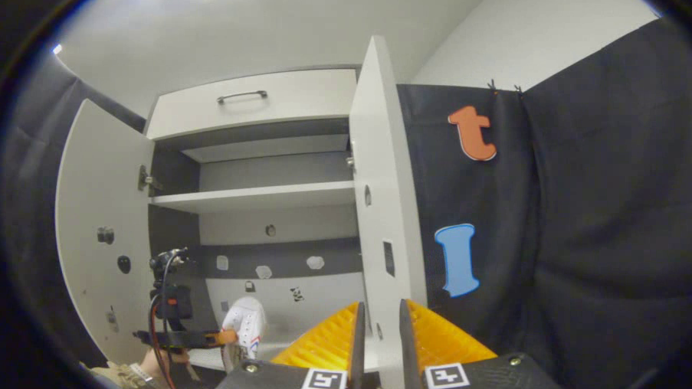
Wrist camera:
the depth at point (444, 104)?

0.925 meters

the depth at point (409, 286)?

0.176 meters

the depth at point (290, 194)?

0.466 meters

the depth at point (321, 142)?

0.643 meters

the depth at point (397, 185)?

0.194 meters

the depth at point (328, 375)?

0.064 meters

